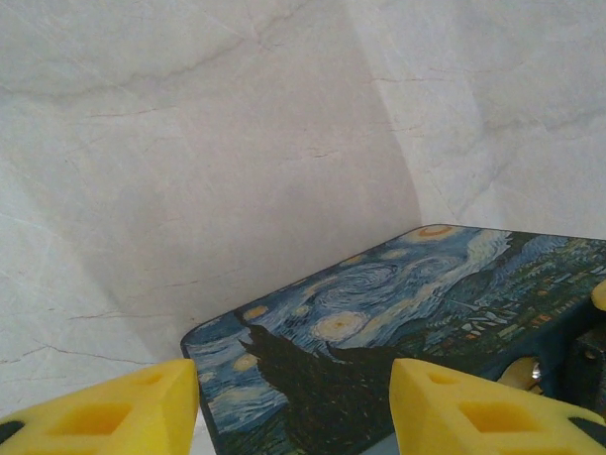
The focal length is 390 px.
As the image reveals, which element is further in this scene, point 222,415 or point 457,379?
point 222,415

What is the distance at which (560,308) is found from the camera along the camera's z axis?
0.122 m

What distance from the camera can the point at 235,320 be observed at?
0.196m

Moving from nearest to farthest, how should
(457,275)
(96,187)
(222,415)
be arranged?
(222,415) < (457,275) < (96,187)

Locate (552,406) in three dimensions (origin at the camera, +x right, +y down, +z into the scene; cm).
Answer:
(4.3, 3.1, 6.7)

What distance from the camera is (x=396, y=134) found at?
0.827ft

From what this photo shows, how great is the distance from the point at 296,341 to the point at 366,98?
6.31 inches

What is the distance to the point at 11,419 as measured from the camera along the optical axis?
0.063 m

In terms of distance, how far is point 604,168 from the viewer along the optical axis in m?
0.337

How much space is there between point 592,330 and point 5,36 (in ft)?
0.844

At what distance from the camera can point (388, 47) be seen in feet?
0.813

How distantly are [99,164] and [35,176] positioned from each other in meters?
0.028

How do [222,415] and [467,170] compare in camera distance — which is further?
[467,170]

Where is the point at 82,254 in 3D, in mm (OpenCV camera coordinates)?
(-106, 13, 183)

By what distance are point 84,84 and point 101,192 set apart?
5.2 cm

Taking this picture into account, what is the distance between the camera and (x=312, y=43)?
0.745ft

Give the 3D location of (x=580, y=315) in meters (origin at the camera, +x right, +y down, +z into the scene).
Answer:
(0.086, 0.027, 0.122)

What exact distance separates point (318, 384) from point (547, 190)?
27.8 centimetres

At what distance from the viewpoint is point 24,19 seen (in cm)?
17.1

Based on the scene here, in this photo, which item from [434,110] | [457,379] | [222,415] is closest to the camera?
[457,379]

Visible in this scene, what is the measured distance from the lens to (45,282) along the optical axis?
17.8 centimetres

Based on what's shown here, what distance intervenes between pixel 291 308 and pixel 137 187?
0.097m

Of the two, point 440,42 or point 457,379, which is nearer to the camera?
point 457,379
